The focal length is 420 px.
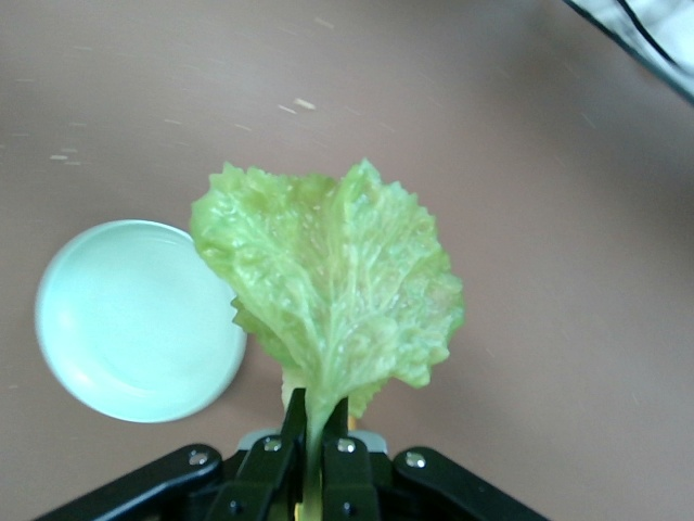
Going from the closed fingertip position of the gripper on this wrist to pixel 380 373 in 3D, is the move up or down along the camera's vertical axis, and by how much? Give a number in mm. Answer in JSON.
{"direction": "up", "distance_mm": 22}

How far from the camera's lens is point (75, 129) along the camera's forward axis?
408 millimetres

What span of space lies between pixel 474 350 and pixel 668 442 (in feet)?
0.746

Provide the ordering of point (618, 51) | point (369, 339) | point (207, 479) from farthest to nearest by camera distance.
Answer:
point (618, 51), point (369, 339), point (207, 479)

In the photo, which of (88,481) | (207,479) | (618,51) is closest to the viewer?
(207,479)

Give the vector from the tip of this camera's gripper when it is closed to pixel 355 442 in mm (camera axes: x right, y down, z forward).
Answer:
(12, -9, -46)

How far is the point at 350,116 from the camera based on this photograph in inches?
15.90

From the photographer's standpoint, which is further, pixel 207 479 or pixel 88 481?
pixel 88 481

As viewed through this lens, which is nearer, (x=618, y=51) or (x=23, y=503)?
(x=618, y=51)

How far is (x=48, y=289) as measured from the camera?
1.312ft

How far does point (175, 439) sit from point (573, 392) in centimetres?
41.8

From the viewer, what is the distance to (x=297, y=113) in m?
0.404

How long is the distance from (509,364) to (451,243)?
0.451 feet

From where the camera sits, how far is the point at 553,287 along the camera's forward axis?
41.8 cm

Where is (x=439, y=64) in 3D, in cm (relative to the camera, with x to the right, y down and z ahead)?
(8.6, -18.8, 39.8)

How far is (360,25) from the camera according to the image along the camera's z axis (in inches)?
15.55

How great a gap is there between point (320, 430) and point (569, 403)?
390 mm

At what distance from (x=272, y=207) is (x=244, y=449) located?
0.088m

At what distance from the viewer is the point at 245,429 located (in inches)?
17.28

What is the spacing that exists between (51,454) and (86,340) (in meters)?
0.136

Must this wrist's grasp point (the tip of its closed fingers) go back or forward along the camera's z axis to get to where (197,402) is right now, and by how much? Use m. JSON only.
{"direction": "forward", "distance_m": 0.247}

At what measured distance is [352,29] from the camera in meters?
0.396

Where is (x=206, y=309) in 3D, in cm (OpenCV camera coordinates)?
(-14.3, 4.7, 41.8)

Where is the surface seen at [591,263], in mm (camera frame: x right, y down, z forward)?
(241, 1, 415)

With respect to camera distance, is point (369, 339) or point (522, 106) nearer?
point (369, 339)

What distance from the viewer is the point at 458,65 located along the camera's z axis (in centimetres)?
39.8

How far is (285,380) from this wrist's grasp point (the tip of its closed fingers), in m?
0.020
